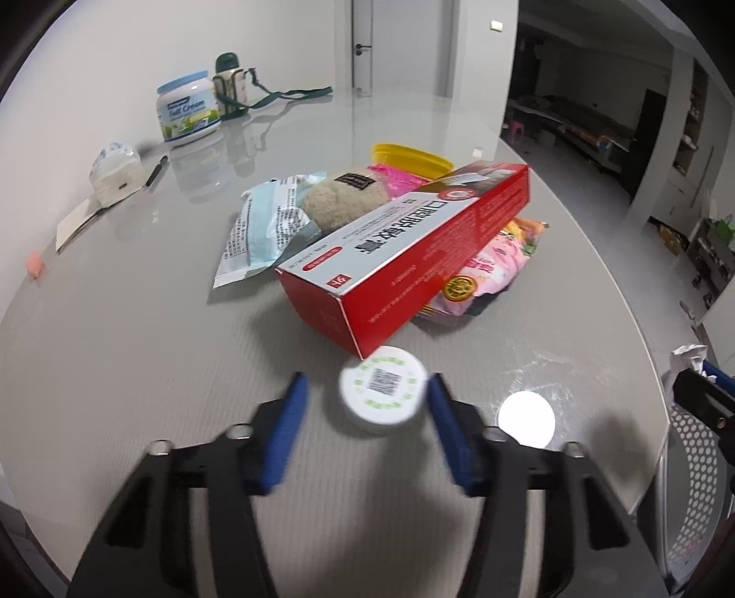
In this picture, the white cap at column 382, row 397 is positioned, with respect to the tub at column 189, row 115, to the right.
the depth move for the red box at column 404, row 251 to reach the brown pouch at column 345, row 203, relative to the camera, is farther
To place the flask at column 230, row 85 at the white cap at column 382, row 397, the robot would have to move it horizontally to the right in the image.
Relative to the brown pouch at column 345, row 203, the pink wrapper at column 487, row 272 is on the right in the image.
